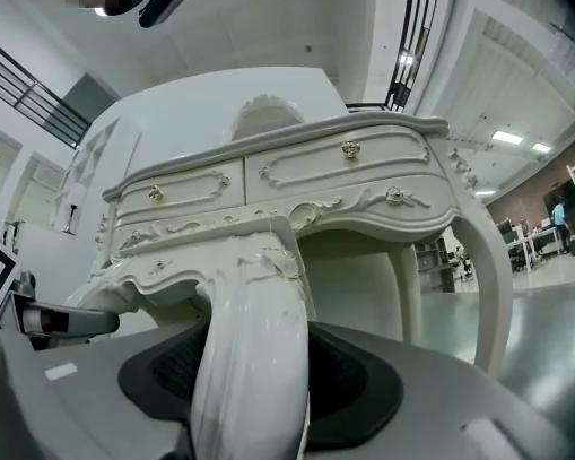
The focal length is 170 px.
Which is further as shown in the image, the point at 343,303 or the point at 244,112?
the point at 244,112

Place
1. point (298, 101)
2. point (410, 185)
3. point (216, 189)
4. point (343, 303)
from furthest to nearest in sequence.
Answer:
point (298, 101), point (343, 303), point (216, 189), point (410, 185)

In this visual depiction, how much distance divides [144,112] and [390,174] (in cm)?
214.4

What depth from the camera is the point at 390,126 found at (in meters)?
0.289

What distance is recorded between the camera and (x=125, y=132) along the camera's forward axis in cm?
96.3

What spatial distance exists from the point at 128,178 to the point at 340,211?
19.85 inches

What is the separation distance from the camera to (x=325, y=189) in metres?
0.282

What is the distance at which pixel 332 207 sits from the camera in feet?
0.870

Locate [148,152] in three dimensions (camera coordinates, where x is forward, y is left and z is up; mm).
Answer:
(1017, 1072, 642)

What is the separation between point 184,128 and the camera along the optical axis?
40.17 inches

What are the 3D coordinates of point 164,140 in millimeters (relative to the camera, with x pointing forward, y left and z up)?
(1020, 918, 707)

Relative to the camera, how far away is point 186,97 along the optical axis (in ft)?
3.795

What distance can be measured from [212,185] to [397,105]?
13.315 ft

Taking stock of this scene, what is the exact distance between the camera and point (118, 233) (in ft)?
0.928

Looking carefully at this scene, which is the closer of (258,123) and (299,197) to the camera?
(299,197)

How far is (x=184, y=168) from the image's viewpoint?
0.335m

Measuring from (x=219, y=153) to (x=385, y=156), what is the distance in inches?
12.60

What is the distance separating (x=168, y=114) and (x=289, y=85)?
1052mm

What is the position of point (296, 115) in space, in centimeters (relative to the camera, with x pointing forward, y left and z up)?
(90.6, -7.0, 66.5)

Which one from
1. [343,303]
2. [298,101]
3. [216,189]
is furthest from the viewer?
[298,101]

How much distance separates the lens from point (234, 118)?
0.938 metres

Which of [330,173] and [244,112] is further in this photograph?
[244,112]

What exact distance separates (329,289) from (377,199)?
0.435 meters
